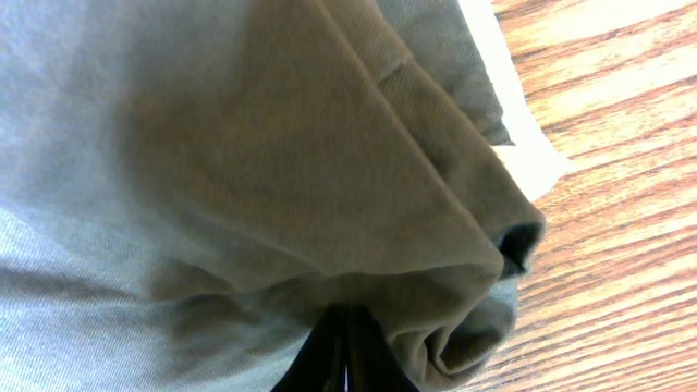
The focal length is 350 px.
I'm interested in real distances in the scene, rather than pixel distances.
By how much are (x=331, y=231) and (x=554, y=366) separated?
0.275 ft

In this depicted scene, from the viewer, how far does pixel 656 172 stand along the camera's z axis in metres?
0.089

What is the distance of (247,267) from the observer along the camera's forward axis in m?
0.087

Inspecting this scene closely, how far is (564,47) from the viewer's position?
0.264ft

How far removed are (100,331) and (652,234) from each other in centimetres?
15.0

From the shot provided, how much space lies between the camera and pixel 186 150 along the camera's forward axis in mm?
77

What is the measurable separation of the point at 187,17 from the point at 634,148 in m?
0.108

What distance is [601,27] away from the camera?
0.260 ft

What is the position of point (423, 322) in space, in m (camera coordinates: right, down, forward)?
(0.020, 0.033, 0.091)

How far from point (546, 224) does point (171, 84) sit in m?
0.093

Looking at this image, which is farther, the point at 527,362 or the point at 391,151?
the point at 527,362

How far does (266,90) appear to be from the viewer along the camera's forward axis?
0.075m

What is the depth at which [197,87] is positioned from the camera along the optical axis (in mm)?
74

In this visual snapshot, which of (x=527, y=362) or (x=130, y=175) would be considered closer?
(x=130, y=175)

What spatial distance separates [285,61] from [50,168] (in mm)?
58

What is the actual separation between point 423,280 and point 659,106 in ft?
0.233

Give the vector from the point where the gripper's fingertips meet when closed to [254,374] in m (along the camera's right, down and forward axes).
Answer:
(-0.026, 0.017, 0.007)

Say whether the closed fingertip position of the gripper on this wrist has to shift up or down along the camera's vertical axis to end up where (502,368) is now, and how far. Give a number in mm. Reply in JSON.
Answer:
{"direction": "down", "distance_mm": 19}

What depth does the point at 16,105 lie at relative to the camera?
0.075m

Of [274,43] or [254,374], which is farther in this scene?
[254,374]

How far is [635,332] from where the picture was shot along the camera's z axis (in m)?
0.104

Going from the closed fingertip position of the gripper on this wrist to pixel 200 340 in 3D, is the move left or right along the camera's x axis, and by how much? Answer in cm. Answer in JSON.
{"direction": "left", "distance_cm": 3.9}

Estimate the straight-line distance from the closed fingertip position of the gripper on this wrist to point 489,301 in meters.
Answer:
0.040

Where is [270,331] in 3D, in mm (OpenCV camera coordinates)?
(-20, 37, 95)

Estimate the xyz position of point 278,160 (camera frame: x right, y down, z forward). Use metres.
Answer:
(-0.015, -0.008, 0.079)
